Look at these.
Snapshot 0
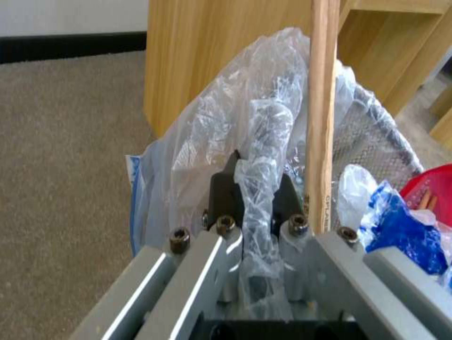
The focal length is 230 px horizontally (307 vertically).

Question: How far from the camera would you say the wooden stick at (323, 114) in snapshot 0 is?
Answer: 12.7 centimeters.

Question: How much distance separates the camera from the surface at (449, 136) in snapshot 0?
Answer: 112.8 centimeters.

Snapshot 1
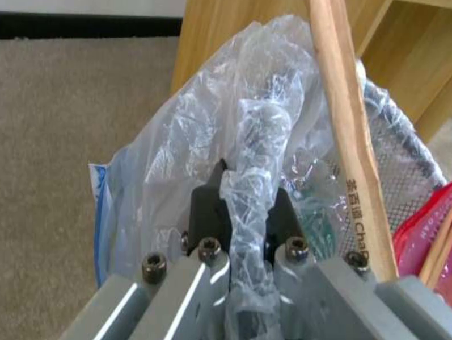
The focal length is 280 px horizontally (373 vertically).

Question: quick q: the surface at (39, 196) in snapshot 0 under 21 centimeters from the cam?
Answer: No.

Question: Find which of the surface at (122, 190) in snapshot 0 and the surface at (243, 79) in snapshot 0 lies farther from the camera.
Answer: The surface at (122, 190) in snapshot 0.

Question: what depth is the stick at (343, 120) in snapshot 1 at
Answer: 12.5 centimeters.

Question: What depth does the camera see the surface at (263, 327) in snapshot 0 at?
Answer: 6.3 centimeters.

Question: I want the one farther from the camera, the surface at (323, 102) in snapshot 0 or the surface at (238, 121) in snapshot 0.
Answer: The surface at (238, 121) in snapshot 0.

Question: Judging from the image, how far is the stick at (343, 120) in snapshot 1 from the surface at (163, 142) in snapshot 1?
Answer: 9.4 centimeters.

